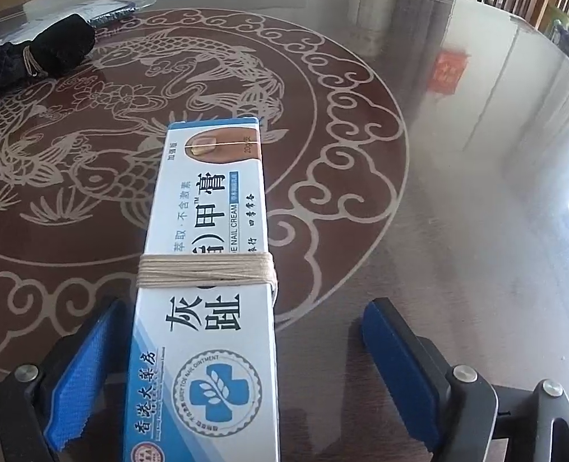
The photo places point 308,271 at a depth of 13.6 cm.
Between point 262,410 and point 213,191, the greater distance from the camera belongs to point 213,191.
Seen from the camera, point 445,103 lies at a depth of 22.0 cm.
Point 271,117 is farther from the camera than point 0,214 by 5.5 cm.
